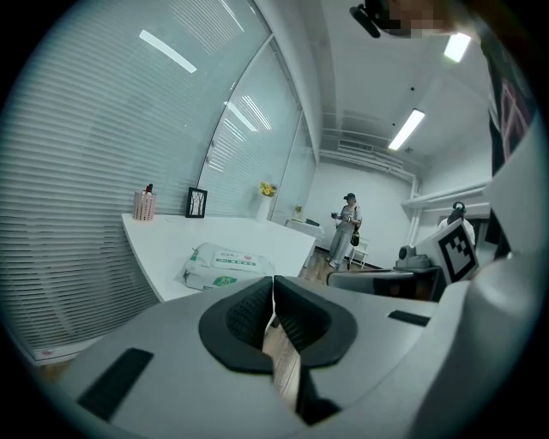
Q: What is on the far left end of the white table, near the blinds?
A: A pen holder
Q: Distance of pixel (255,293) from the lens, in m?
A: around 0.08 metres
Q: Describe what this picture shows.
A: A wide-angle view past a black-tipped gripper shows a white table with a few items on it beside glass panels with blinds, and a person in a cap standing in the background of a white room.
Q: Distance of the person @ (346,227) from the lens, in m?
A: around 2.50 metres
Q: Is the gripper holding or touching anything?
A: No, the gripper doesn't appear to be holding or touching anything.
